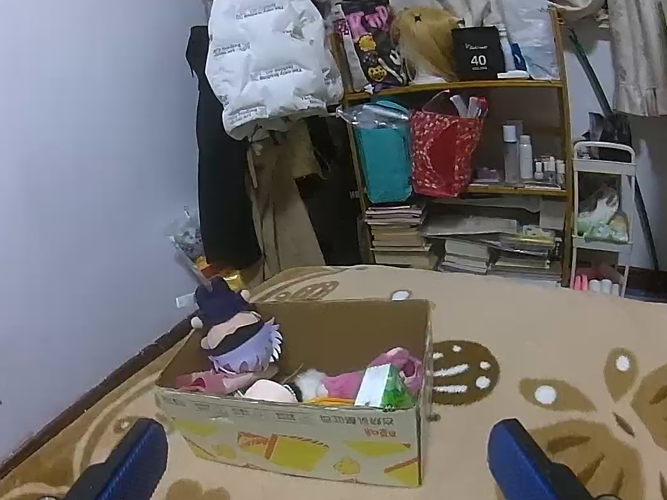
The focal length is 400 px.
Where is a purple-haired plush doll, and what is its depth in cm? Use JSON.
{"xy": [240, 342], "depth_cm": 41.6}
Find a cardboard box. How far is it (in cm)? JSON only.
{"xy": [334, 336], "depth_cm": 43.5}
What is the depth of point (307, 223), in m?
1.33
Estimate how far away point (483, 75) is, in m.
0.94
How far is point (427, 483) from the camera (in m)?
0.33
